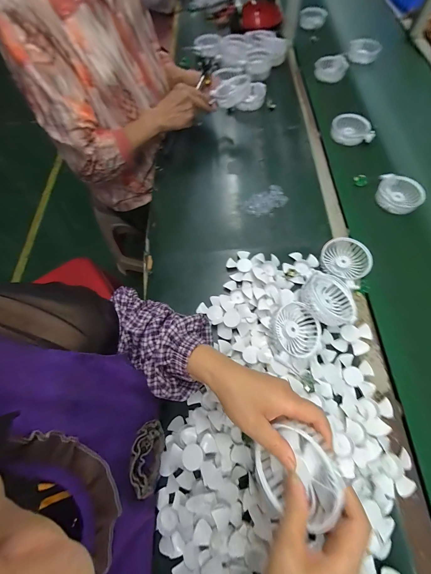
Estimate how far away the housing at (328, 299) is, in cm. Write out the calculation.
Endpoints: (310, 276), (353, 323)
Real size ≈ 11.5 cm
Apparent size = sqrt((353 - 310)^2 + (323 - 276)^2) = 64 px
Focal length ≈ 240 px
Distance from the camera = focal length * real size / apparent size = 240 * 11.5 / 64 = 43.1 cm
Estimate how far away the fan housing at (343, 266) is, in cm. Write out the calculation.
Endpoints: (323, 245), (369, 273)
Real size ≈ 10.5 cm
Apparent size = sqrt((369 - 323)^2 + (273 - 245)^2) = 54 px
Distance from the camera = focal length * real size / apparent size = 240 * 10.5 / 54 = 46.7 cm
